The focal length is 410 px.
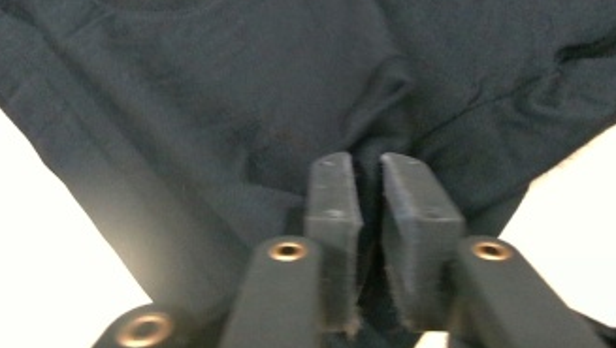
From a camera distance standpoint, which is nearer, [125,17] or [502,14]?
[502,14]

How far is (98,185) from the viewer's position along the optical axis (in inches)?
7.29

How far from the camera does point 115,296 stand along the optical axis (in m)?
0.178

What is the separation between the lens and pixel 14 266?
0.640 ft

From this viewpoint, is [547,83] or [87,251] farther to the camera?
[87,251]

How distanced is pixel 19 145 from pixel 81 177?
2.18 inches

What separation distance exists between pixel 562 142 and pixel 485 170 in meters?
0.029

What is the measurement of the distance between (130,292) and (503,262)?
156mm

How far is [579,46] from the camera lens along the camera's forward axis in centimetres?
15.6

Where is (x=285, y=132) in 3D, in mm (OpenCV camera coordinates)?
(-9, -17, 170)

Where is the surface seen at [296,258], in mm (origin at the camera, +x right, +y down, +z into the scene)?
(-2, 14, 71)

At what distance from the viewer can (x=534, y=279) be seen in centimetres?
6.3

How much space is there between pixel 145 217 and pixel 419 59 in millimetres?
131

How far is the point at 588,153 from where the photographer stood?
5.69 inches

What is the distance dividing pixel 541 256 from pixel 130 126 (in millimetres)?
179

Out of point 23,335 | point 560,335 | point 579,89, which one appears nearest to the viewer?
point 560,335

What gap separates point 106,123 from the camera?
0.195 metres

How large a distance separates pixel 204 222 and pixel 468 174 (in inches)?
4.14

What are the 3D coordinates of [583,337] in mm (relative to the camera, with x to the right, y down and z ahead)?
(35, 21, 51)

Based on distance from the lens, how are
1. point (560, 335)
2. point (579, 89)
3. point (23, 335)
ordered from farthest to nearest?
point (23, 335)
point (579, 89)
point (560, 335)

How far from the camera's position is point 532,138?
14.5cm

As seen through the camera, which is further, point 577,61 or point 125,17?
point 125,17

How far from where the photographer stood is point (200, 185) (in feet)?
0.569
